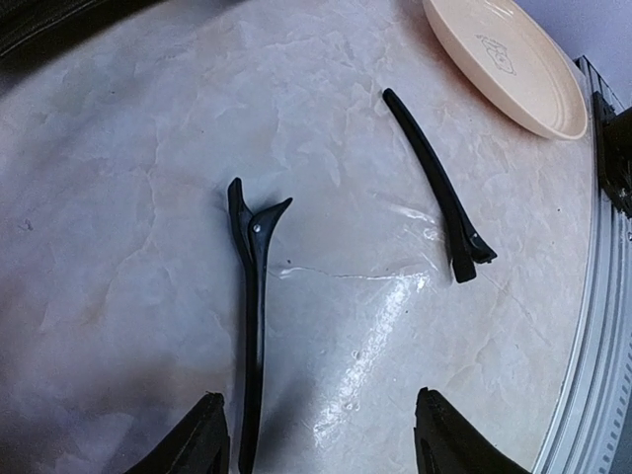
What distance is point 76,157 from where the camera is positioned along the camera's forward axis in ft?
0.41

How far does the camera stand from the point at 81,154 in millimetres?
126

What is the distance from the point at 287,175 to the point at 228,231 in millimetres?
38

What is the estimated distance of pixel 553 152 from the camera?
9.86 inches

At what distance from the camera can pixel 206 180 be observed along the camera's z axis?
143mm

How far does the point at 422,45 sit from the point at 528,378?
0.24m

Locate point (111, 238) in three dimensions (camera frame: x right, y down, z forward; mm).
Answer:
(-82, 0, 123)

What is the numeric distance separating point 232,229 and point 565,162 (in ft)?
0.96

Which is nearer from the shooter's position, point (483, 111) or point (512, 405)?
point (512, 405)

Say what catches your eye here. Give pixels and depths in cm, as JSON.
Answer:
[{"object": "counter", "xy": [148, 148], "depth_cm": 13.8}]

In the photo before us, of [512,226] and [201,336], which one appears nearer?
[201,336]

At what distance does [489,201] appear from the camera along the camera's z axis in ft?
0.65

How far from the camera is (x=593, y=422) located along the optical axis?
0.611 feet

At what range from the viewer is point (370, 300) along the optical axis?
153mm

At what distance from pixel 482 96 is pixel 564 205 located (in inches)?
4.38

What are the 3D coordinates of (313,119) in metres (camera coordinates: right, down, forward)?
(-0.002, -0.060, 0.170)

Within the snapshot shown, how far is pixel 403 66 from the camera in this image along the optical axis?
209 millimetres

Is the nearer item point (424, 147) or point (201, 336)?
point (201, 336)
